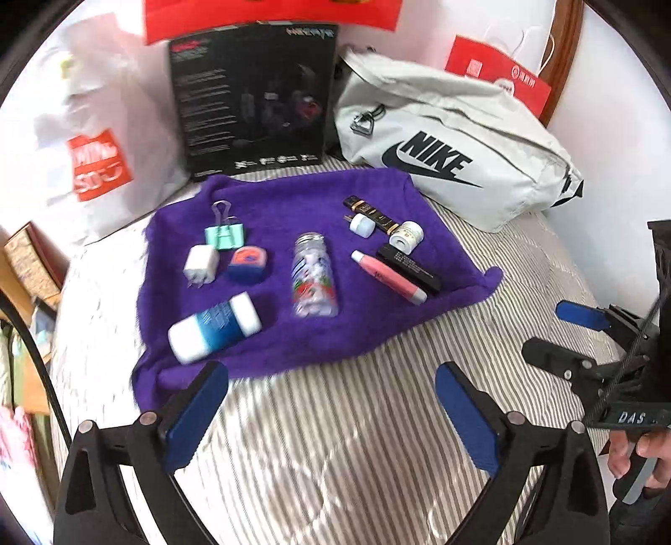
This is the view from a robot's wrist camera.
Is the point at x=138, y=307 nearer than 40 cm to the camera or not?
Yes
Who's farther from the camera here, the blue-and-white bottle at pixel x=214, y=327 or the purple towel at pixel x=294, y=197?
The purple towel is farther.
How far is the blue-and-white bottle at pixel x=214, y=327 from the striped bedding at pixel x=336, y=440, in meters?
roughly 0.136 m
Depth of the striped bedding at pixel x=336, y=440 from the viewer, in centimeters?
Approximately 18.8 cm.
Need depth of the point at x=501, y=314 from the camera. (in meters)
Somewhere near 0.266 m.
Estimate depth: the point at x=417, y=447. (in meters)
It's roughly 0.187 m from the lens.
